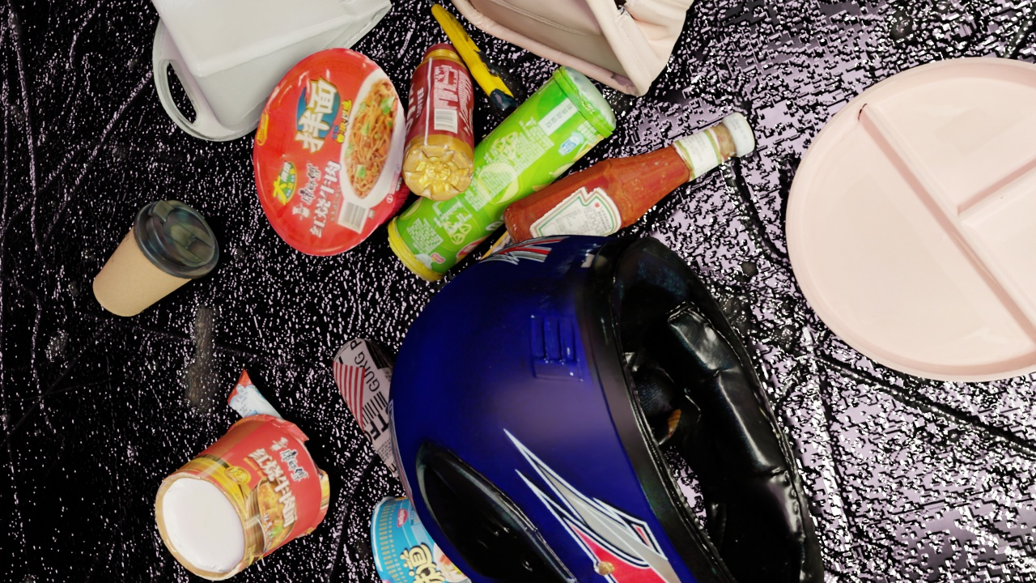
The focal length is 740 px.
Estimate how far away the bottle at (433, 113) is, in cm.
64.1
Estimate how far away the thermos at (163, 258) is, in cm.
81.1
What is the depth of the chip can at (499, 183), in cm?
65.3
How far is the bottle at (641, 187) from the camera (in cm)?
60.2
